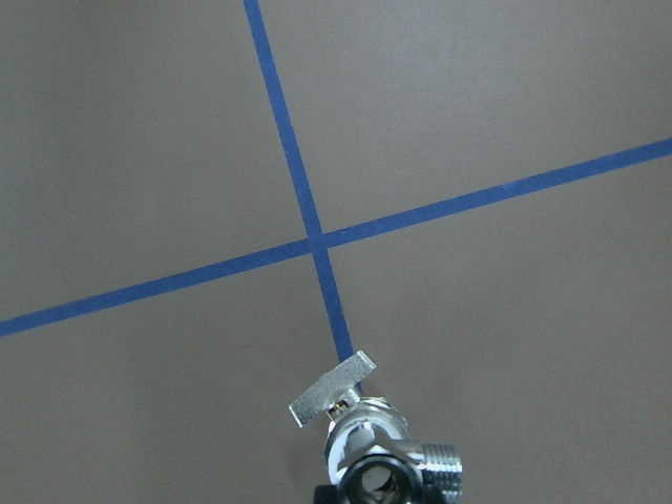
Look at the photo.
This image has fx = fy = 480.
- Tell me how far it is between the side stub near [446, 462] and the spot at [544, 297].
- 16.4 cm
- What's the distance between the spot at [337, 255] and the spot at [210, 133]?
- 12.2 cm
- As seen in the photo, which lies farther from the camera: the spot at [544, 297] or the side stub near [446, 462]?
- The spot at [544, 297]
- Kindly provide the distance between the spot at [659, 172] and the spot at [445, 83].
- 14.6 cm
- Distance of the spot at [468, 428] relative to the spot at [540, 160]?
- 17.4 cm
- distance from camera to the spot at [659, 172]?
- 30.3 cm
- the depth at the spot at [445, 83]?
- 32.4 cm
